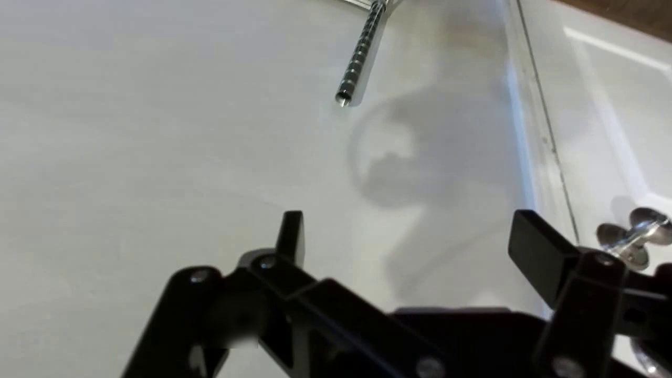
The z-distance from the camera to the spot at pixel x=133, y=93 is 441 millimetres.
Comparing the spot at pixel x=97, y=259 with the rack post at pixel x=362, y=58, the object at greater depth is the rack post at pixel x=362, y=58.
Weighing the spot at pixel x=623, y=265 against the spot at pixel x=2, y=219 for camera distance, the nearer is the spot at pixel x=623, y=265.
The spot at pixel x=549, y=231 lies at roughly 137 millimetres from the camera.
